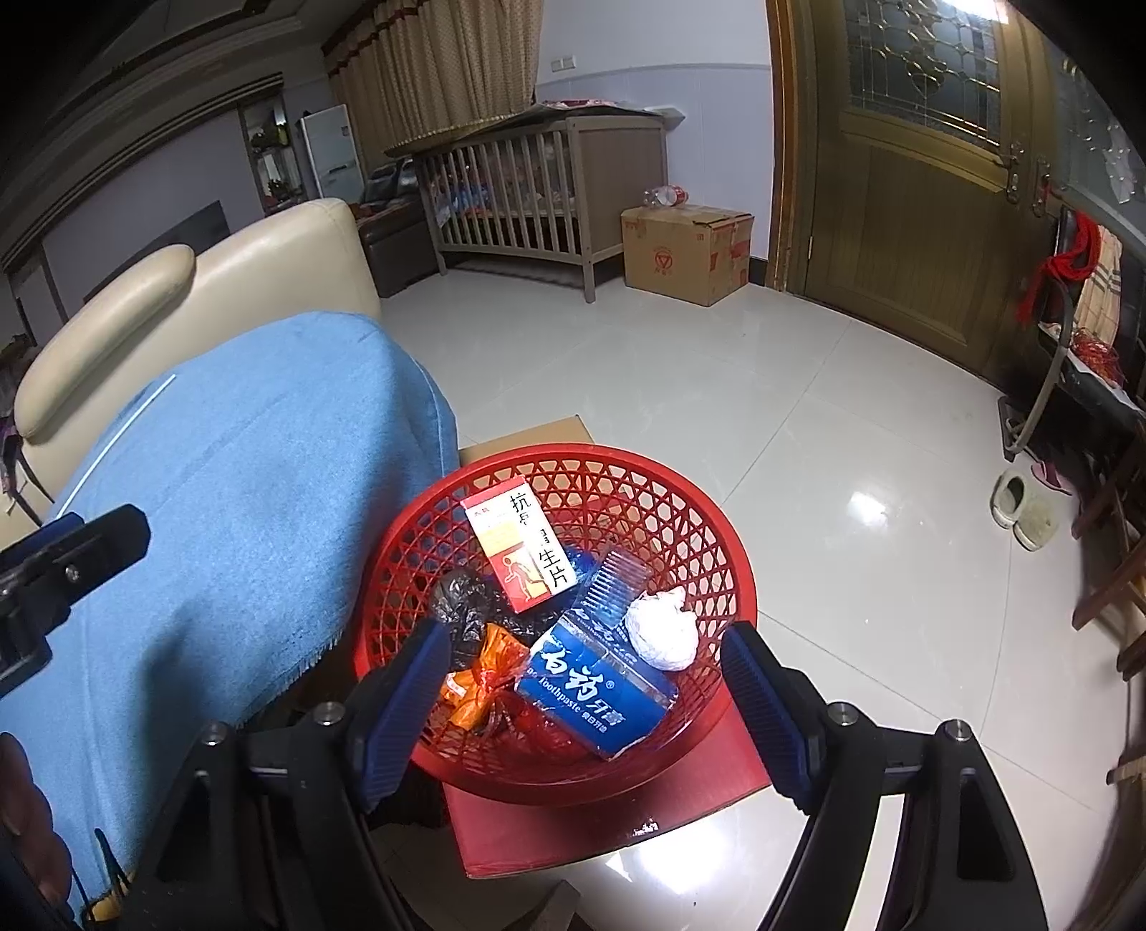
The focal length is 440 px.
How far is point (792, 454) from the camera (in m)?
1.08
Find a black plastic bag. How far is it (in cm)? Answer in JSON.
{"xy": [463, 606], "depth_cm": 29.2}
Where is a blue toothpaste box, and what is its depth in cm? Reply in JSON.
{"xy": [599, 685], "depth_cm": 24.9}
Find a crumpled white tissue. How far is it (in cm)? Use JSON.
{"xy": [663, 631], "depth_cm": 27.0}
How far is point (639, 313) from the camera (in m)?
1.69
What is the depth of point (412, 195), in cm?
234.3
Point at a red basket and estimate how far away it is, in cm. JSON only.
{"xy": [645, 480], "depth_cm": 32.2}
